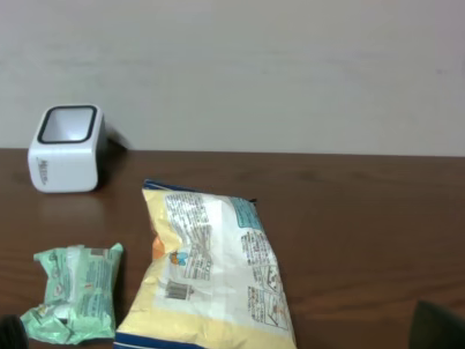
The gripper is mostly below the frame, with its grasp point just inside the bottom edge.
Q: Under 250 millimeters from my fingertips to the barcode strip @ [179, 289]?
A: yes
